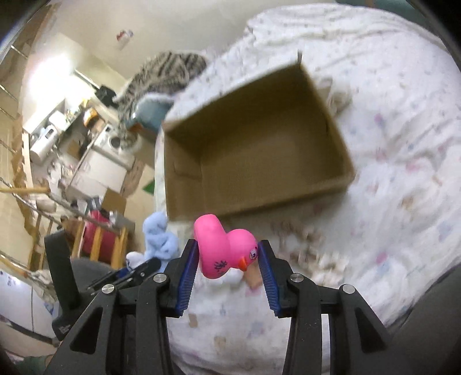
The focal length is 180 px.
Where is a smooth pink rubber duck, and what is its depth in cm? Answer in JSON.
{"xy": [221, 250], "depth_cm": 10.3}
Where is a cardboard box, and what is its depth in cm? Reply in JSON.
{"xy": [266, 145], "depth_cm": 30.8}
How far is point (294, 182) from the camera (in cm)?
27.1
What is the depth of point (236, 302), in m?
0.23
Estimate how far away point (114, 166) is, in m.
2.40
